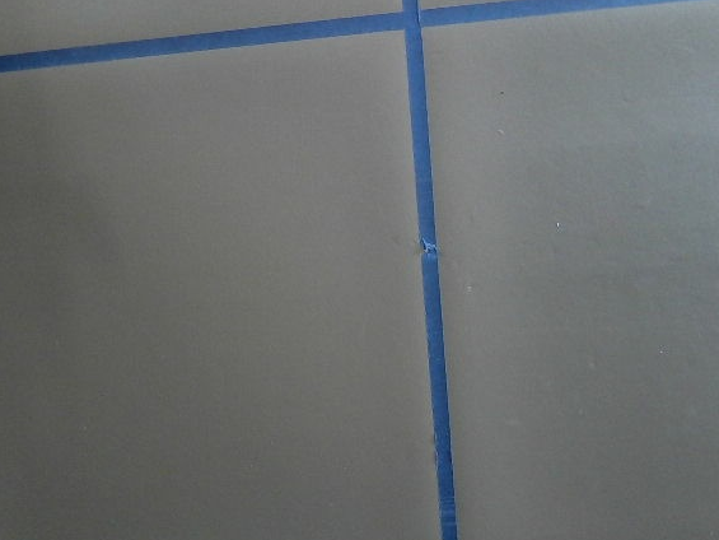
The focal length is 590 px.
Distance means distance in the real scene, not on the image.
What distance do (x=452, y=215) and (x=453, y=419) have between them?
12.5 centimetres

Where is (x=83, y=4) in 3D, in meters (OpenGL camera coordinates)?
(-0.166, 0.159, -0.352)

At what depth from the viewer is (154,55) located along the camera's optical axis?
0.353m

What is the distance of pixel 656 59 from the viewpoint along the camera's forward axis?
0.347 m

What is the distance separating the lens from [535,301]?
36.0cm

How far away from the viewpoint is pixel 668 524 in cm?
36.8

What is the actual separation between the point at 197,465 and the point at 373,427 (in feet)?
0.377

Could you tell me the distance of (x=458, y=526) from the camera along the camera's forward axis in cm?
37.2

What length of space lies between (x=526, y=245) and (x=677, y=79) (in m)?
0.127

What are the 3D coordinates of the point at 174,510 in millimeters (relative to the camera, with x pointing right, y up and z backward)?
(-119, -154, -376)

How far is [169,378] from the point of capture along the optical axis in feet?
1.212

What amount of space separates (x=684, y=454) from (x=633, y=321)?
88mm

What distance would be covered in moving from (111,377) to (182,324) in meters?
0.058

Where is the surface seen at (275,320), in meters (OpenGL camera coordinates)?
(-0.052, -0.031, -0.365)

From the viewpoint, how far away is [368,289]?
362 mm

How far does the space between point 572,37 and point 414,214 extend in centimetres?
13.6

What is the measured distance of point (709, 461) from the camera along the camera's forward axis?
365mm

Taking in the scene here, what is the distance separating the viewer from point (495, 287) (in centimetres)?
36.0
